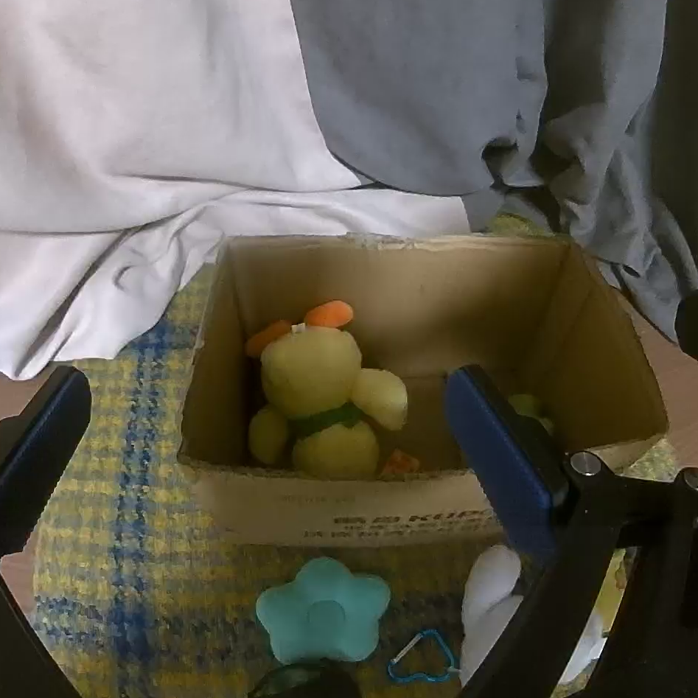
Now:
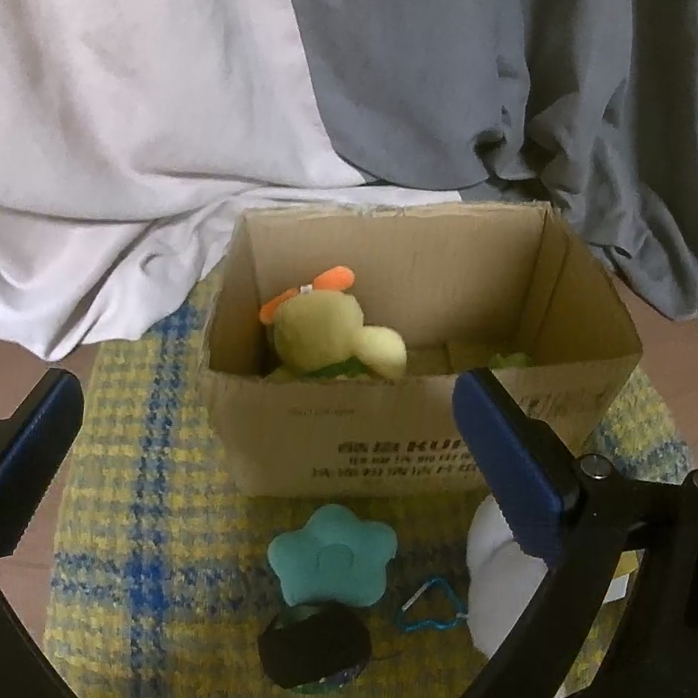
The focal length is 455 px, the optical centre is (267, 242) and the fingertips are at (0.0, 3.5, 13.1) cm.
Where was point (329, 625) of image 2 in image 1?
[320, 690]
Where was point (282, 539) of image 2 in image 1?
[271, 594]
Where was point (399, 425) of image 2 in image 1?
[398, 499]
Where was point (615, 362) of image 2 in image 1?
[642, 443]
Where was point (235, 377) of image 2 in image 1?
[220, 471]
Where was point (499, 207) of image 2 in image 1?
[517, 240]
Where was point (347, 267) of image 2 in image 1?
[345, 302]
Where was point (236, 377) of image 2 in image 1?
[221, 470]
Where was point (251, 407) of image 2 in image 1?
[238, 494]
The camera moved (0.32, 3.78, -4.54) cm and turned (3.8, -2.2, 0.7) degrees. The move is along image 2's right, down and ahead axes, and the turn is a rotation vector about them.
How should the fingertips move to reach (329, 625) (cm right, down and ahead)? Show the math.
In image 1: (320, 690)
Lens distortion: too large to triangulate
Estimated depth ≈ 16.8 cm
Right of the camera ≈ 3.1 cm
Down from the camera ≈ 19.5 cm
From the fingertips = (right, down, depth) - fingertips = (3.1, 19.5, 16.8) - (0.0, 3.5, 13.1) = (3.1, 16.0, 3.7) cm
Between the fingers? no
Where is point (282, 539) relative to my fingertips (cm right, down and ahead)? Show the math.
In image 1: (271, 594)
Lens distortion: too large to triangulate
Estimated depth ≈ 24.4 cm
Right of the camera ≈ 1.0 cm
Down from the camera ≈ 18.9 cm
From the fingertips = (right, down, depth) - fingertips = (1.0, 18.9, 24.4) - (0.0, 3.5, 13.1) = (1.0, 15.4, 11.3) cm
Between the fingers? no
